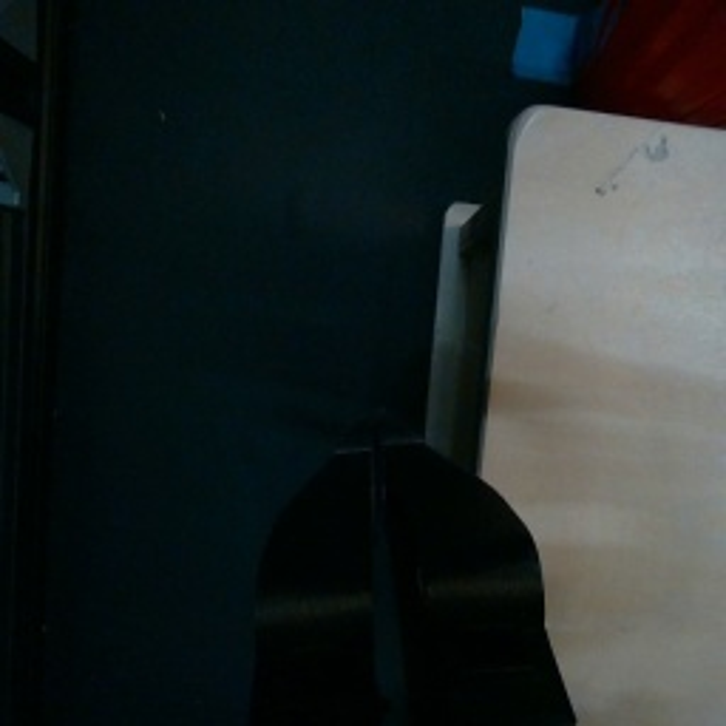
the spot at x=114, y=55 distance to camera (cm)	23.3
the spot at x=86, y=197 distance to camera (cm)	23.9
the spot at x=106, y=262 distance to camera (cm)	24.2
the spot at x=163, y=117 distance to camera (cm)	23.7
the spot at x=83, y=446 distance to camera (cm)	25.1
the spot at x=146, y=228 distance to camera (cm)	24.0
